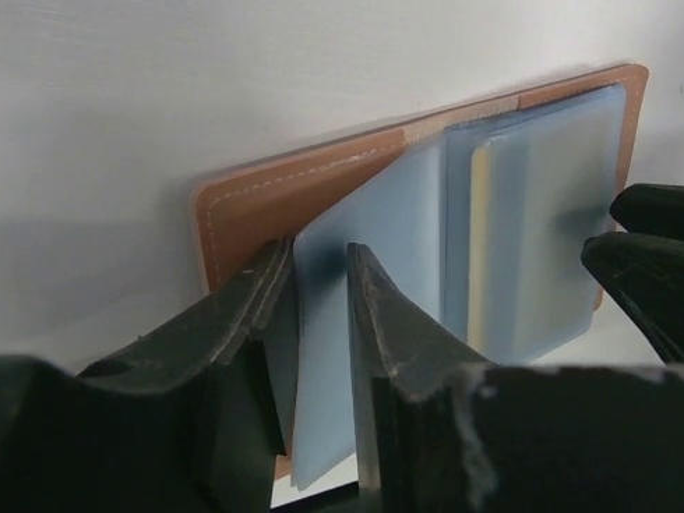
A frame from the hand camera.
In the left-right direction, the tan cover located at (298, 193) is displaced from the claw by 0.006m to the left.
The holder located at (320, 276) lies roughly 0.006m from the fingertips.
